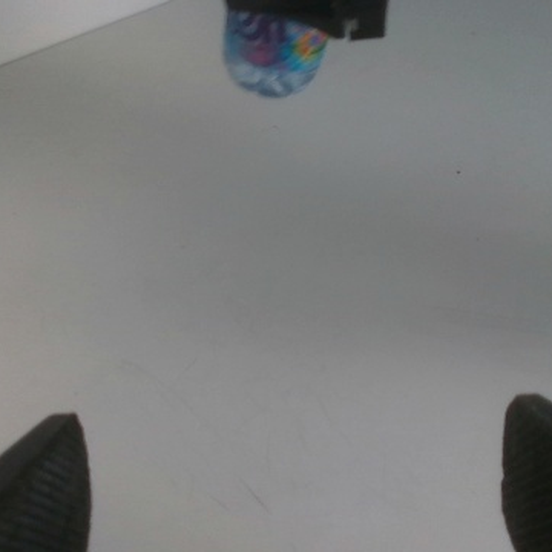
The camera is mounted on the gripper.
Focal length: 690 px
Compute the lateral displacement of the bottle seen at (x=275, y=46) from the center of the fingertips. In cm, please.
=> Left 0.7 centimetres.
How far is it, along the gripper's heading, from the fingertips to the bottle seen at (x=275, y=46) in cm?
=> 31.9 centimetres.
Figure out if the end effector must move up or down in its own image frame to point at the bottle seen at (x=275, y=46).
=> Up.
